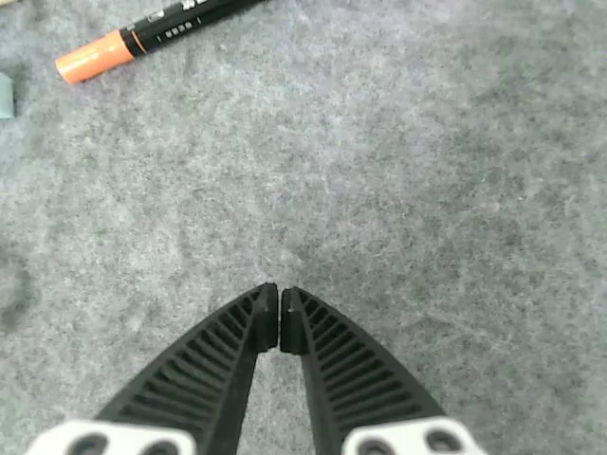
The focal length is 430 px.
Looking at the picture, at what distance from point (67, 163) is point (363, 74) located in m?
0.111

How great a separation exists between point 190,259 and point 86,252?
1.44 inches

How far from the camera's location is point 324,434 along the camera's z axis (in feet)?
0.266

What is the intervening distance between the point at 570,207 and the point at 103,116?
0.538 feet

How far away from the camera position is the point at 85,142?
156mm

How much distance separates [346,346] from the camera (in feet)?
0.335

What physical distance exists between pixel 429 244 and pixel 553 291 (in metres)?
0.040

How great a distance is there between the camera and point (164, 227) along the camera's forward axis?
0.490ft

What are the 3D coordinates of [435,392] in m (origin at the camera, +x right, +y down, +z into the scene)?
(0.038, 0.051, 0.133)

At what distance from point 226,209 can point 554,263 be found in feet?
0.356

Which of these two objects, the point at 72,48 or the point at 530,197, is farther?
the point at 72,48

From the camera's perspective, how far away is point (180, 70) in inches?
6.23

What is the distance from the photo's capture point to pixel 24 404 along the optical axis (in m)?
0.142

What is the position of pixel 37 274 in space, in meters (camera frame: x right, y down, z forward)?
(-0.095, 0.016, 0.149)

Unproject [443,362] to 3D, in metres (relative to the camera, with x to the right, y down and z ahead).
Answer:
(0.040, 0.042, 0.133)

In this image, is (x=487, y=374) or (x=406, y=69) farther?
(x=406, y=69)

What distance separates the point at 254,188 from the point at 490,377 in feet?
0.319

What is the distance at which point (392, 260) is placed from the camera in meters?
0.140

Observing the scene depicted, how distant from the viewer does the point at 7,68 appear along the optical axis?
0.163 metres

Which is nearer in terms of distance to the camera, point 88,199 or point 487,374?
point 487,374

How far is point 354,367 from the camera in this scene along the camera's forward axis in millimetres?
96
